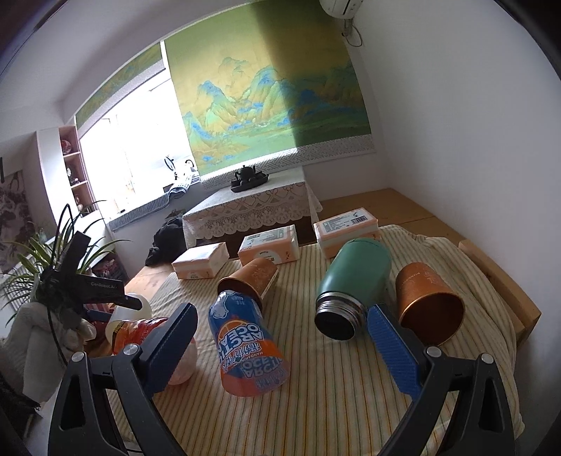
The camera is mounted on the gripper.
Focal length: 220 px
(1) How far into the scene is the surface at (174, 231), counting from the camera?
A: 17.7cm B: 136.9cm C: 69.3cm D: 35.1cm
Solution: B: 136.9cm
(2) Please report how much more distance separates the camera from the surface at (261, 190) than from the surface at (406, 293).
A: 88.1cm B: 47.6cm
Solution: A: 88.1cm
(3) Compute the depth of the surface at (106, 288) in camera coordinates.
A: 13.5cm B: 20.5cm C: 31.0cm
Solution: B: 20.5cm
